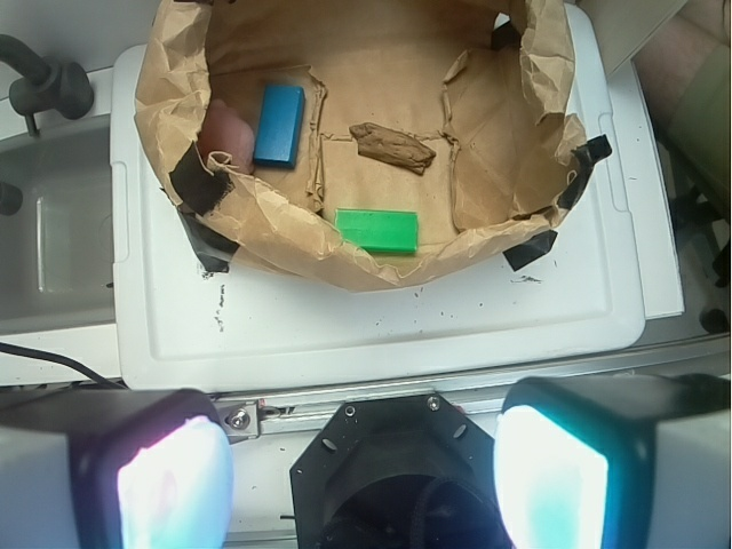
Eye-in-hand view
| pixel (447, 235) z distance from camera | 290 mm |
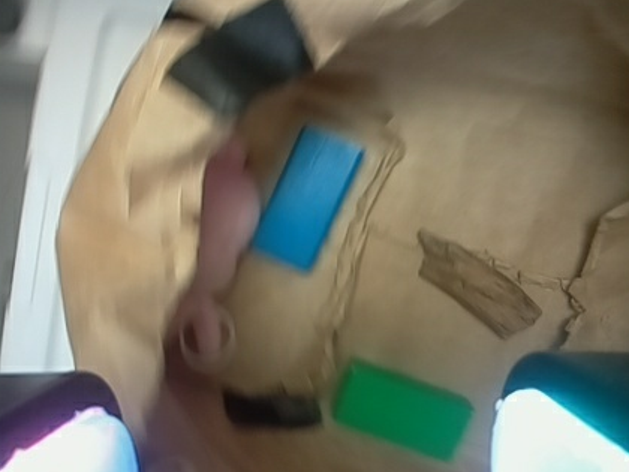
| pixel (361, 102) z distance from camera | 228 mm |
